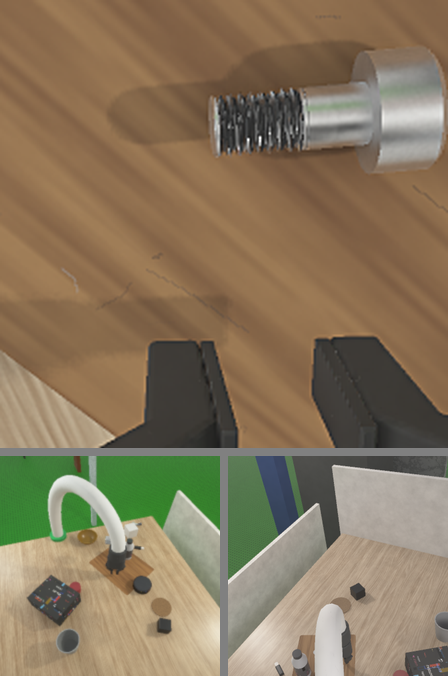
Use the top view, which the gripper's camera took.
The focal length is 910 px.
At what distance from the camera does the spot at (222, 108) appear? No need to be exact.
about 6 in
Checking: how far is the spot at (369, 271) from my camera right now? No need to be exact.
about 7 in
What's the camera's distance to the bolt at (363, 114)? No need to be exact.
about 6 in
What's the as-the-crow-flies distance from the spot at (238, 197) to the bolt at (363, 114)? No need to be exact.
about 1 in
